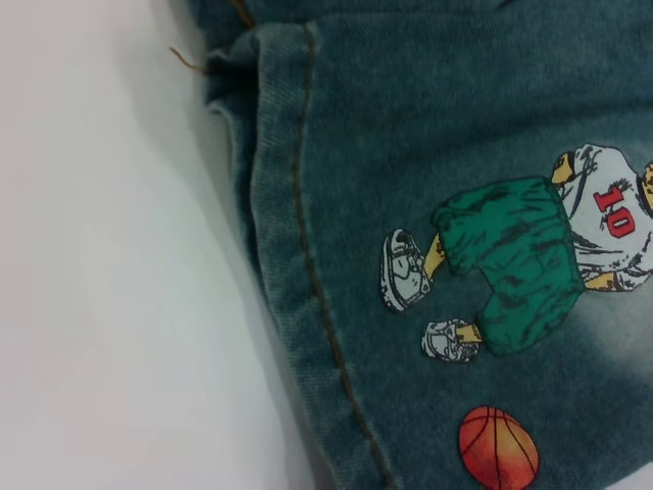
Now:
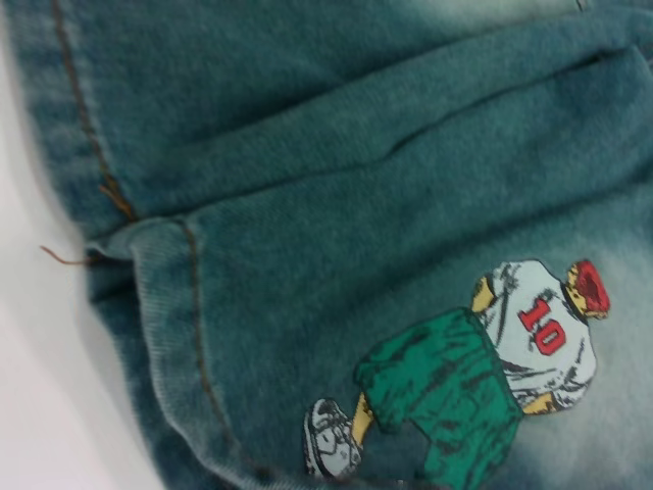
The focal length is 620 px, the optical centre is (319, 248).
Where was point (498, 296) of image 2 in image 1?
[577, 174]
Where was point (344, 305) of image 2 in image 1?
[433, 146]
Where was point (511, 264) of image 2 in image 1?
[593, 148]
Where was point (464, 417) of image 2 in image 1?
[529, 276]
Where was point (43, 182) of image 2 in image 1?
out of view
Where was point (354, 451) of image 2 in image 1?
[425, 282]
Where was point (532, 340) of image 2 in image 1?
[603, 220]
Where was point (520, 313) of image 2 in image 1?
[596, 194]
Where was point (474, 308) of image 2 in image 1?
[554, 180]
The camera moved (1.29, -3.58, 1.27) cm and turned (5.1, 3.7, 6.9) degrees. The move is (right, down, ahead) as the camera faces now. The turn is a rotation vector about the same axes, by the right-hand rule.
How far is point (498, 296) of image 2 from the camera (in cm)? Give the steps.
Same point in image 1: (577, 174)
Lens distortion: small
Without the rotation = (577, 174) rotated by (-5.1, -3.7, -6.9) degrees = (522, 203)
Disparity in y = 203 − 296 = -93 px
Pixels from centre = 203 − 248 = -45 px
Depth = (focal length × move down − pixels from centre × move ahead) ÷ disparity = (620 × (-3.58) − (-45) × 1.27) ÷ (-93) = (-2219.6 − (-57.15)) ÷ (-93) = -2162.45 ÷ (-93) = 23.3 cm
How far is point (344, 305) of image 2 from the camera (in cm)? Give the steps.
Same point in image 1: (433, 146)
Lens distortion: small
Without the rotation = (433, 146) rotated by (-5.1, -3.7, -6.9) degrees = (382, 192)
Disparity in y = 192 − 305 = -113 px
Pixels from centre = 192 − 248 = -56 px
Depth = (focal length × move down − pixels from centre × move ahead) ÷ disparity = (620 × (-3.58) − (-56) × 1.27) ÷ (-113) = (-2219.6 − (-71.12)) ÷ (-113) = -2148.48 ÷ (-113) = 19.0 cm
